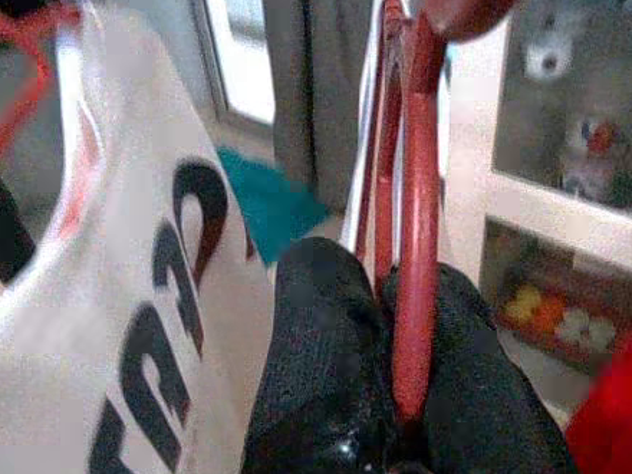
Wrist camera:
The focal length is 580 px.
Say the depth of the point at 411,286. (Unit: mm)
About 66 mm
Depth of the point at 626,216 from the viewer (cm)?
About 63.9 cm
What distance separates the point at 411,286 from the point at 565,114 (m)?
About 0.701 m
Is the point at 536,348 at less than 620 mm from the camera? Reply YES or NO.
NO
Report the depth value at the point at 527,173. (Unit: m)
About 0.714 m
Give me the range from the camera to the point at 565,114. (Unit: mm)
About 686 mm
